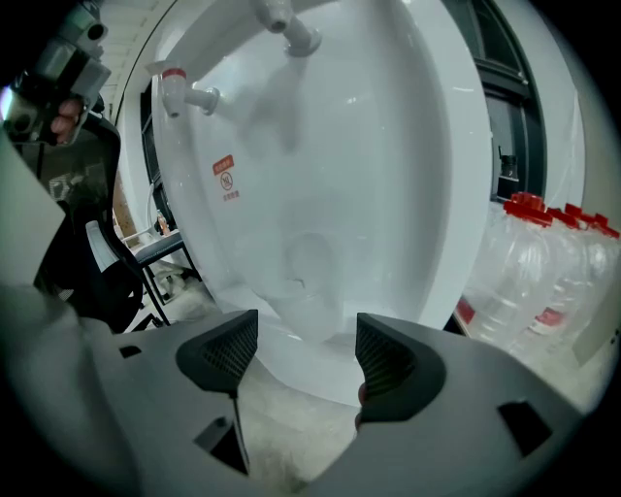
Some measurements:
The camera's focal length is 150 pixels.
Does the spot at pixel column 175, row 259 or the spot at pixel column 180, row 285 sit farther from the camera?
the spot at pixel column 175, row 259

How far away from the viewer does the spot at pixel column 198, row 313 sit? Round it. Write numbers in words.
seventy-one centimetres

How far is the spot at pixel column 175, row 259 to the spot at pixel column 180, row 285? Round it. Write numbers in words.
forty-seven centimetres

